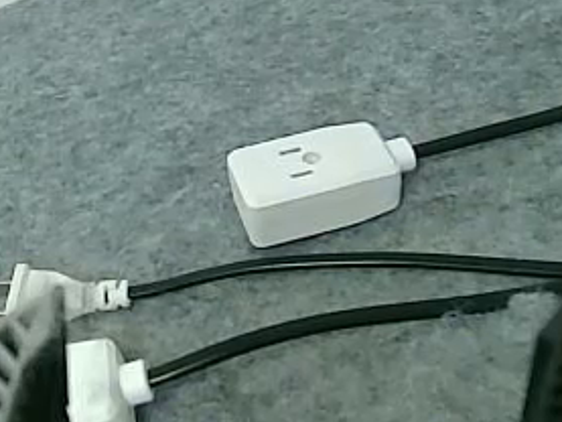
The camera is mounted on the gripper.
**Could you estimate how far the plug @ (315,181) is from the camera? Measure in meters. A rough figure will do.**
That's 0.28 m.

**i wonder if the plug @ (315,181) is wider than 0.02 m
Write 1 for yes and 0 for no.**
1

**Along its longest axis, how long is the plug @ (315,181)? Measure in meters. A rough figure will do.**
That's around 0.06 m.

